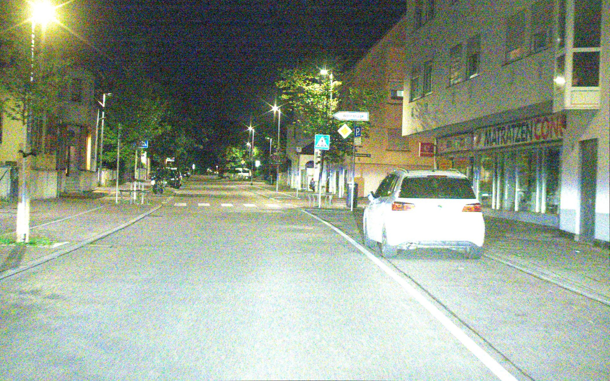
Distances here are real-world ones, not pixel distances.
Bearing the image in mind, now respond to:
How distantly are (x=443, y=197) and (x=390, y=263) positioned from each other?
143 cm

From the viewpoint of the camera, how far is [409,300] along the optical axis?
43.5 ft

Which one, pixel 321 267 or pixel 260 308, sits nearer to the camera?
pixel 260 308

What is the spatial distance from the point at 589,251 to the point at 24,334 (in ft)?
45.9

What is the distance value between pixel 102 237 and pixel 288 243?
4.23m

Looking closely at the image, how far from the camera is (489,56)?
3474 centimetres

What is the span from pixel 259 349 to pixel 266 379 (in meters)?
1.40

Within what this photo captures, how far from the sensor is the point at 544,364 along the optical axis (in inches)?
353

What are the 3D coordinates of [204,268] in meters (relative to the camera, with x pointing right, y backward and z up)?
(-1.57, -17.31, -1.29)

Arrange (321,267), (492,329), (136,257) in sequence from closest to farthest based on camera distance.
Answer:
(492,329) → (321,267) → (136,257)

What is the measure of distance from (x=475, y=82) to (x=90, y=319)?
86.5 ft

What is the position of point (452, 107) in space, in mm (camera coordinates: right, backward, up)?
(5372, -39036, 2833)

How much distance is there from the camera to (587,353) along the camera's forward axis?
9.45 meters

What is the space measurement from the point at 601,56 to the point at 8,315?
15.5m

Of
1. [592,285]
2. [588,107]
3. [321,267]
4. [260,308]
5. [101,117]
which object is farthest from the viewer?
[101,117]

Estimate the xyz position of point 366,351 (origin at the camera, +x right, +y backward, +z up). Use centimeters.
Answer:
(56, -951, -143)

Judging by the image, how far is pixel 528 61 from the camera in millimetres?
29869

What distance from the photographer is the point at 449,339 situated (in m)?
10.2

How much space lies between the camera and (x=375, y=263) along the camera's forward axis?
1849cm

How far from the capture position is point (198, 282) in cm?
1512

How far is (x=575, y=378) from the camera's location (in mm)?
8377

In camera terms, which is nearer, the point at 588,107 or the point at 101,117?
the point at 588,107

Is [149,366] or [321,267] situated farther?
[321,267]
